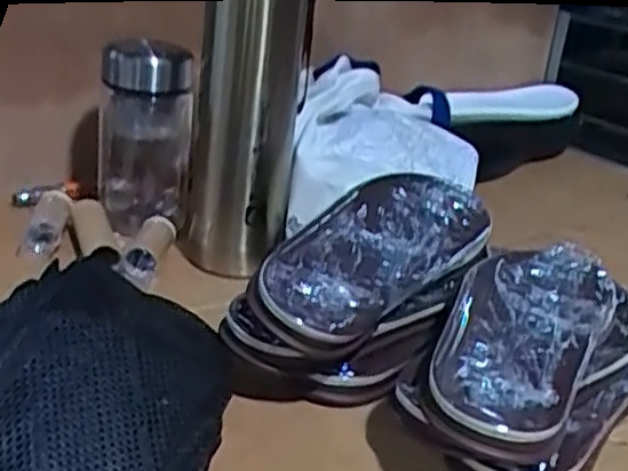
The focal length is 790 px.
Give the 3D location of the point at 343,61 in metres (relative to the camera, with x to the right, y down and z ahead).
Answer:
(0.030, -0.178, 0.808)

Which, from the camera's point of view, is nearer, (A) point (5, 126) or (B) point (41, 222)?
(B) point (41, 222)

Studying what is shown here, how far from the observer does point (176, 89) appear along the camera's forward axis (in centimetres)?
67.0

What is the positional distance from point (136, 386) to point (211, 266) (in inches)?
10.85

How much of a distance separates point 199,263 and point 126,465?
0.320 meters

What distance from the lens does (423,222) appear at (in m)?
0.631

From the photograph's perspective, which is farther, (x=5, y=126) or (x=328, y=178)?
(x=5, y=126)

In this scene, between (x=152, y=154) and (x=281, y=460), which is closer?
(x=281, y=460)

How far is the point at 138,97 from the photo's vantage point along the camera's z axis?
664mm

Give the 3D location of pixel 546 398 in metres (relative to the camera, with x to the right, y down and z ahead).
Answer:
(0.120, 0.084, 0.408)

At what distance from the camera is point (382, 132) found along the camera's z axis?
2.377 ft

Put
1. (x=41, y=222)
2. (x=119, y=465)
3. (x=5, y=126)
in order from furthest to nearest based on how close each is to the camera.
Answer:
(x=5, y=126) → (x=41, y=222) → (x=119, y=465)

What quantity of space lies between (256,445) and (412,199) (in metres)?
0.259

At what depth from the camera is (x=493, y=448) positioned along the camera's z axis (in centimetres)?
39.4

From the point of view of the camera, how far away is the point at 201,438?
0.410m

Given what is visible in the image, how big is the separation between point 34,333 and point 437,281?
0.302m

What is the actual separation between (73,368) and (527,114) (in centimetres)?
77.0

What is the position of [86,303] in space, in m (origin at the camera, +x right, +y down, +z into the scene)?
(-0.121, 0.036, 0.422)

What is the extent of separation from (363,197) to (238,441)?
22.8 centimetres

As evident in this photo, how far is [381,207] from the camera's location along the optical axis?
598mm

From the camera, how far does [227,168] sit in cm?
63.5

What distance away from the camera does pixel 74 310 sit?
1.339ft

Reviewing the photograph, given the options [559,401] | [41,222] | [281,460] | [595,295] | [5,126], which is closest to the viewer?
[559,401]
